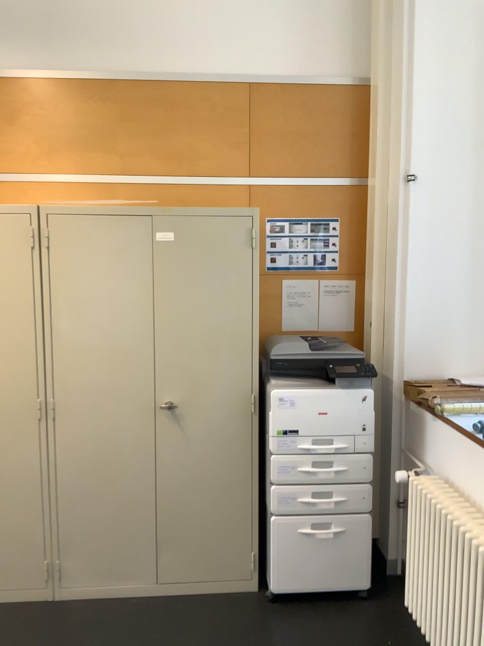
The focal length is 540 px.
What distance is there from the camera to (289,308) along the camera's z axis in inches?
122

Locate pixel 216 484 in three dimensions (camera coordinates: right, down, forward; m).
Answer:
(-0.12, 0.83, 2.66)

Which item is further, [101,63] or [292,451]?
[101,63]

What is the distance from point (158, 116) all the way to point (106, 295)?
110 cm

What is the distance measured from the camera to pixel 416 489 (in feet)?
7.45

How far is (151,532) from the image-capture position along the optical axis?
265 centimetres

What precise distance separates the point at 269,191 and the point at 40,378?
157 centimetres

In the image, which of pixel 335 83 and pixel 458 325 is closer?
pixel 458 325

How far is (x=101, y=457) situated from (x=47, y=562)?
0.59 m

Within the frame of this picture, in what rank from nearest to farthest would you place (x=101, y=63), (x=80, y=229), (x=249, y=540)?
(x=80, y=229), (x=249, y=540), (x=101, y=63)

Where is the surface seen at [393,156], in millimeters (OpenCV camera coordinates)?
(765, -800, 2705)

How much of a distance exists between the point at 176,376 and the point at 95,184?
1185 mm

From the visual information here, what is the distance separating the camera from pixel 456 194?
272 cm

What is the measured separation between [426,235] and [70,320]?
1.80 metres

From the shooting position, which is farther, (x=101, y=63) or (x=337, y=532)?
(x=101, y=63)

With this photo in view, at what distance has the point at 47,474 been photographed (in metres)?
2.59

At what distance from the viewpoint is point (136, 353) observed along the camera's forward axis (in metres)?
2.57

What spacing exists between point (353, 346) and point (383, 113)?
126cm

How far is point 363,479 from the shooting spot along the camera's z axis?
102 inches

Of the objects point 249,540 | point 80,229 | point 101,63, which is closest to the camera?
point 80,229

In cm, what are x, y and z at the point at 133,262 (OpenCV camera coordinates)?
(-50, -25, 252)

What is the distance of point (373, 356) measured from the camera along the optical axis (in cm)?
301

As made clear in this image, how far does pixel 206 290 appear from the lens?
2.56m
